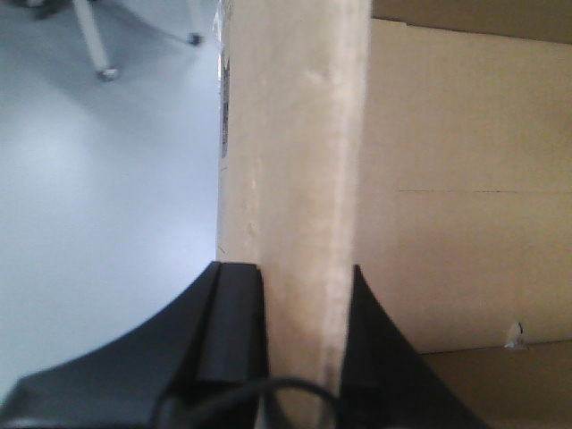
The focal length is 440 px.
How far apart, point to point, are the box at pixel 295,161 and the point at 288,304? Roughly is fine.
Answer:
3 centimeters
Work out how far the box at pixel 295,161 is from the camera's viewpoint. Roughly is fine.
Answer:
9 centimeters
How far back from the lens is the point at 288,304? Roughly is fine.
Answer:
9 centimeters
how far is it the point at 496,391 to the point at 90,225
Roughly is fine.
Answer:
115 centimeters
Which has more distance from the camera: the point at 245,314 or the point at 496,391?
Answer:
The point at 496,391
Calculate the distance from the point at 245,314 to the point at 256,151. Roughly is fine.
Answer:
6 centimeters
